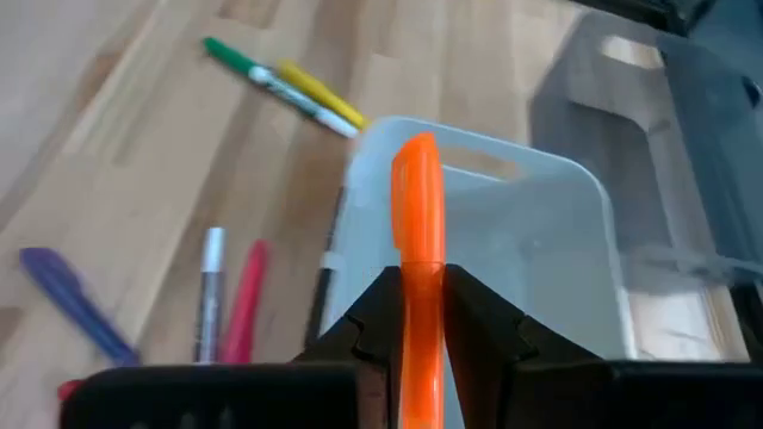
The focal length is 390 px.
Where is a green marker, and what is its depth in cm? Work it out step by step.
Pixel: (229, 55)
Edge pixels: (204, 40), (356, 134)
Size in the image = sqrt((356 - 204)^2 + (134 - 40)^2) = 179 px
Actual size: about 13.6 cm
Distance from the camera = focal length * actual size / size in the image = 390 * 13.6 / 179 = 29.6 cm
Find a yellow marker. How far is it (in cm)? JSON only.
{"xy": [292, 73], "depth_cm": 29.0}
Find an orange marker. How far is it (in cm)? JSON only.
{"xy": [417, 168], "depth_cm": 10.4}
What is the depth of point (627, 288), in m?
0.28
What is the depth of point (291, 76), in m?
0.29
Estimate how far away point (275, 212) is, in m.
0.25
